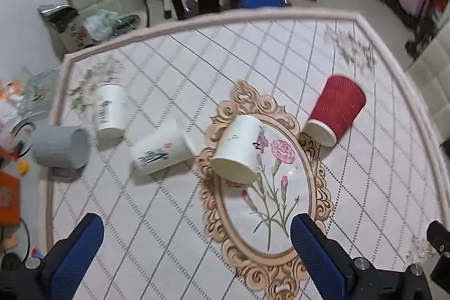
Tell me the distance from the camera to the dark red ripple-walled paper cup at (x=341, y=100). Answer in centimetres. about 32.0cm
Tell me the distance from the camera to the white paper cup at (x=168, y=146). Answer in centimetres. about 34.2cm
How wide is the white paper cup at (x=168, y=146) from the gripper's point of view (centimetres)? about 5.7cm
